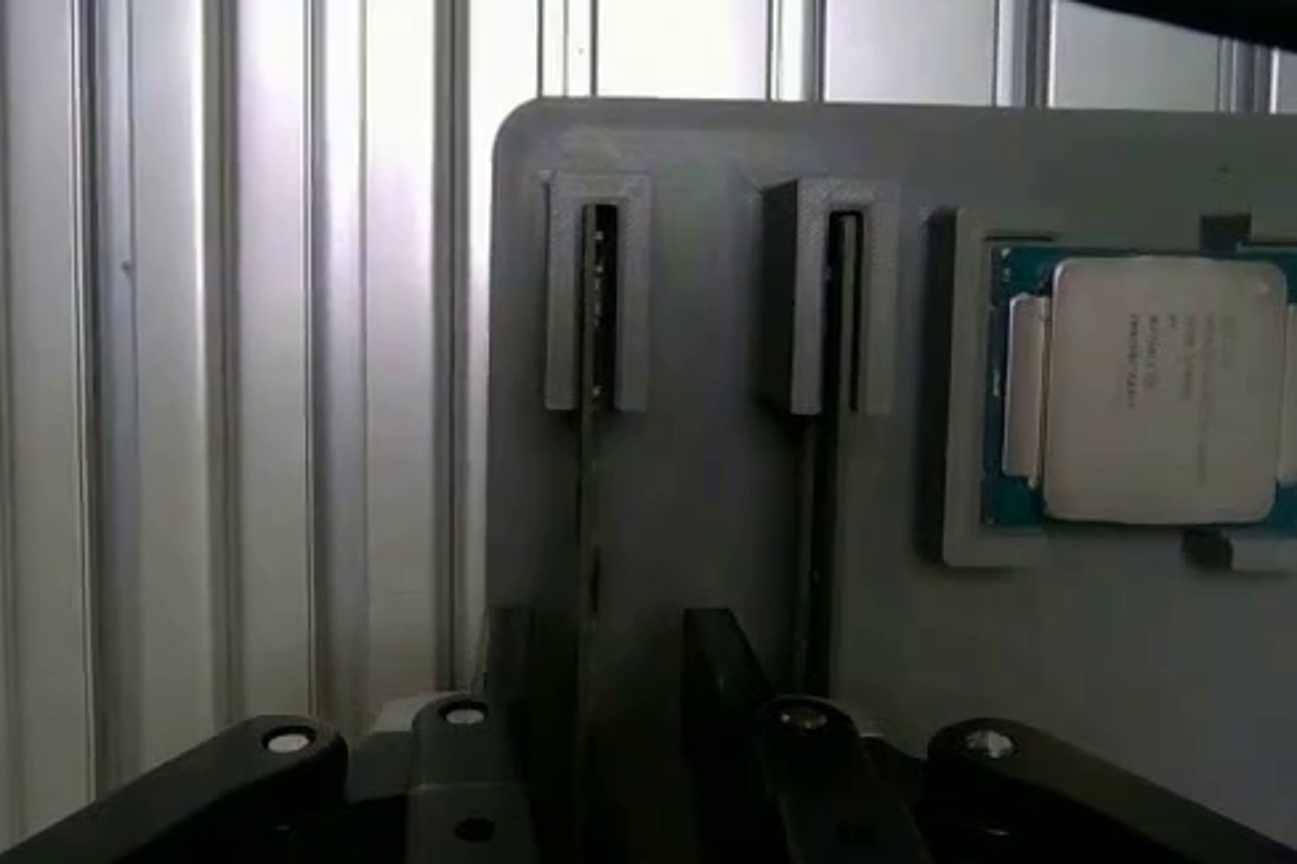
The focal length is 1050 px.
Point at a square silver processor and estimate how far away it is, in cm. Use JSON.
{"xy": [1165, 360], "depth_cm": 16.3}
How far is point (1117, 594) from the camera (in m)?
0.179
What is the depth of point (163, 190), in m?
0.183
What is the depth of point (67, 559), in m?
0.186
